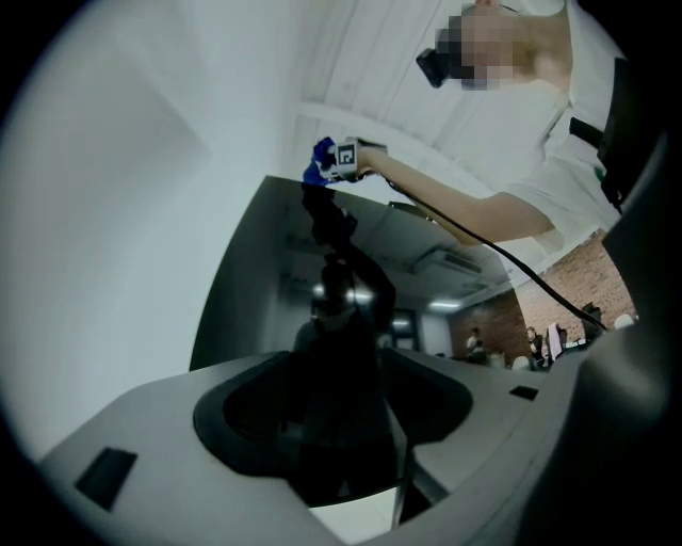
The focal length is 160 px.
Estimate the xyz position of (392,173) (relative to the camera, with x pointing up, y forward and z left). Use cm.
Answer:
(19.2, 28.7, -10.2)

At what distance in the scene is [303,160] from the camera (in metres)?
1.427

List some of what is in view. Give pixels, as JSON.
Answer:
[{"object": "TV screen", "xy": [266, 288]}]

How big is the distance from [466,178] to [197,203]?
2.140 metres

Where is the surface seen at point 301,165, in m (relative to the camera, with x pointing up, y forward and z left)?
(1.075, 1.477, 0.426)

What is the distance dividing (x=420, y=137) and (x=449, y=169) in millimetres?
429

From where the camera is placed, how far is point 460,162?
4.386 feet

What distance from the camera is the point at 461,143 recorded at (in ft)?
3.788

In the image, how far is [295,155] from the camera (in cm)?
137.1

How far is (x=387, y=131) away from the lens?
1.087 meters

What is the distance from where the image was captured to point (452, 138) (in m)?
1.134

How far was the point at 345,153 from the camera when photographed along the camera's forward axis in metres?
0.288

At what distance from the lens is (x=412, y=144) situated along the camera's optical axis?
115.4cm
